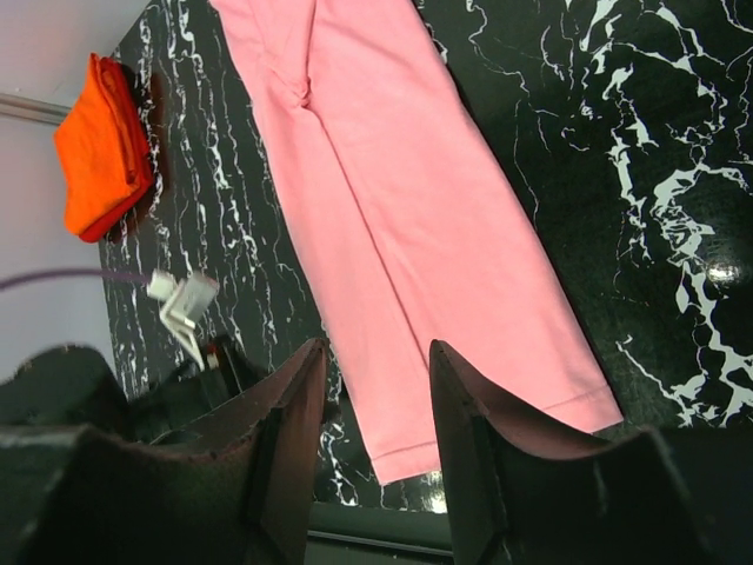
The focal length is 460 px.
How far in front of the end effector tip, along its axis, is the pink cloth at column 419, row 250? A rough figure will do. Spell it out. Nineteen centimetres
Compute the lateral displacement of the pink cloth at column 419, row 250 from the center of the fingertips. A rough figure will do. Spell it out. Three centimetres to the right
